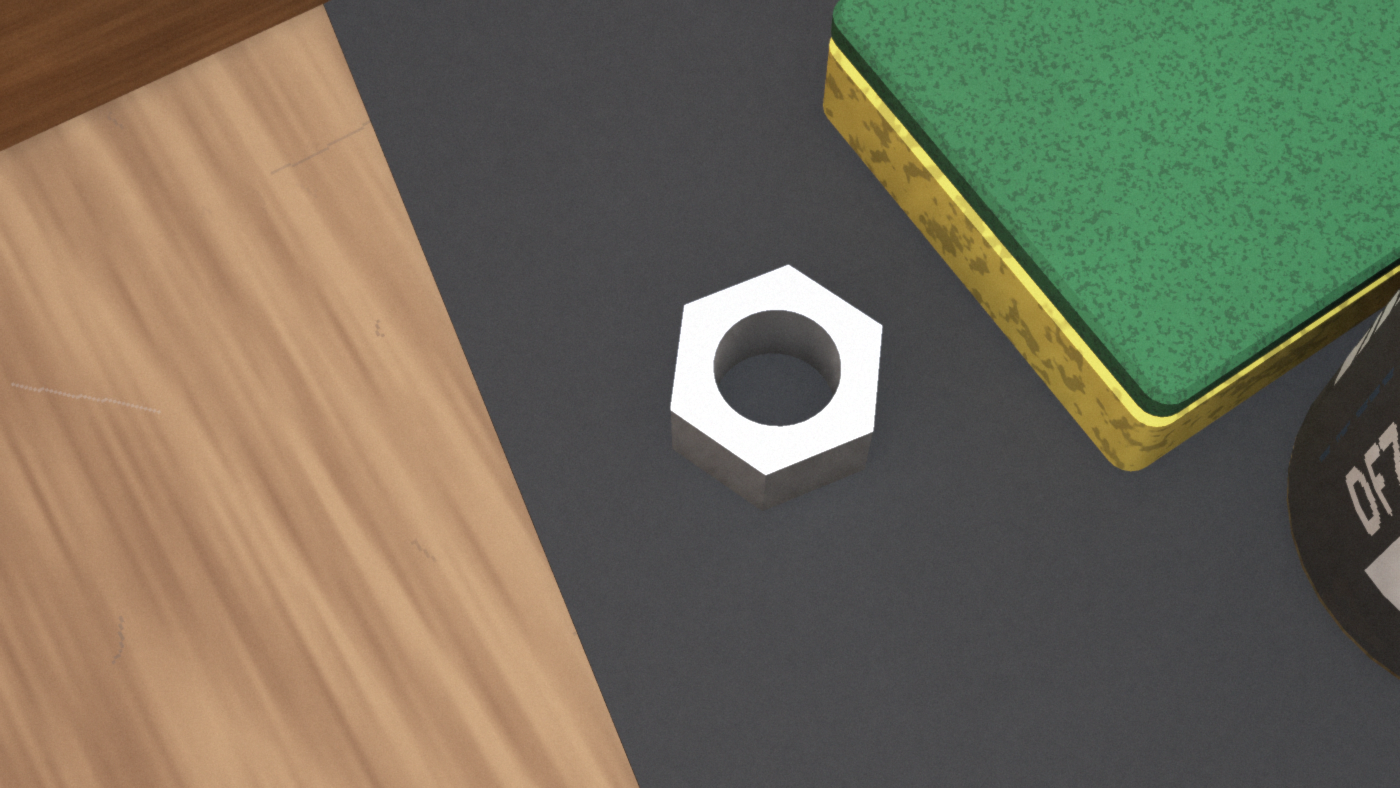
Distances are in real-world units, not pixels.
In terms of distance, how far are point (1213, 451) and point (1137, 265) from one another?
3.2cm

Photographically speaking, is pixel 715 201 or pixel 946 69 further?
pixel 715 201

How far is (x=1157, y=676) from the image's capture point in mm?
236

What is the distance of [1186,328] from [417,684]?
106 mm

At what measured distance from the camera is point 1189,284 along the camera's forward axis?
0.754ft

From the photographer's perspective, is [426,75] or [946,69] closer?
[946,69]

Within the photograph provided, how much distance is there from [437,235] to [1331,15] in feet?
0.41

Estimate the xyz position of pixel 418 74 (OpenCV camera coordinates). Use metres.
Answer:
(-0.041, -0.047, 0.272)

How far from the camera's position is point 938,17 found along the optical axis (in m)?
0.25

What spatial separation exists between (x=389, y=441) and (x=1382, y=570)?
12.7cm

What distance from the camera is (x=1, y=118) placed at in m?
0.26

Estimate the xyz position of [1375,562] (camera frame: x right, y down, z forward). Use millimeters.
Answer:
(79, 20, 218)

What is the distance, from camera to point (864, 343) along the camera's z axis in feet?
0.79

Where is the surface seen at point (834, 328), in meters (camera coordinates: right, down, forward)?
(0.017, -0.008, 0.240)

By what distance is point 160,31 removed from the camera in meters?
0.26

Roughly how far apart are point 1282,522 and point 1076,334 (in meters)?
0.04

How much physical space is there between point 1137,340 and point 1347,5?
5.9 centimetres

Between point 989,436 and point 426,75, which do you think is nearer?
point 989,436

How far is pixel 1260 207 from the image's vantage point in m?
0.23

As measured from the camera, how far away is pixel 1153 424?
231 millimetres

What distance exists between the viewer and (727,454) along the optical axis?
0.773ft
